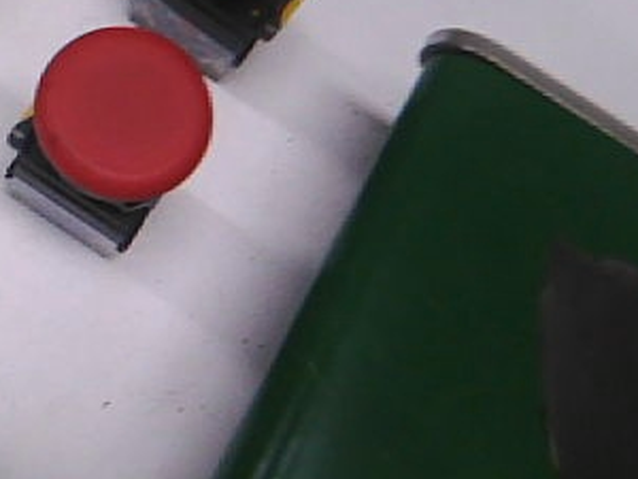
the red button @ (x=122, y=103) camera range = 8.5 inches
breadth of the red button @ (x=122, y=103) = 1.4 inches
